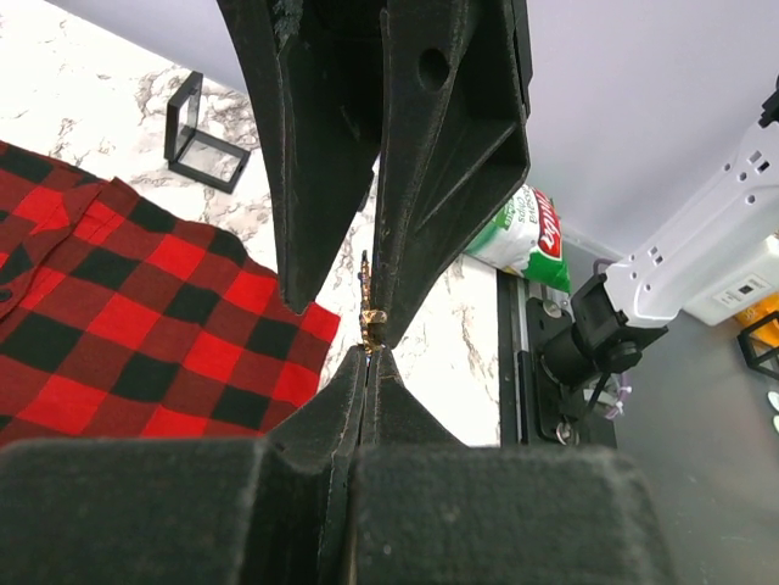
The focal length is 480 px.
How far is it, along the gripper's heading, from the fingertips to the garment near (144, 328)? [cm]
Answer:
Roughly 14.9 centimeters.
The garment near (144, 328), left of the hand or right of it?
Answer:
Left, no doubt.
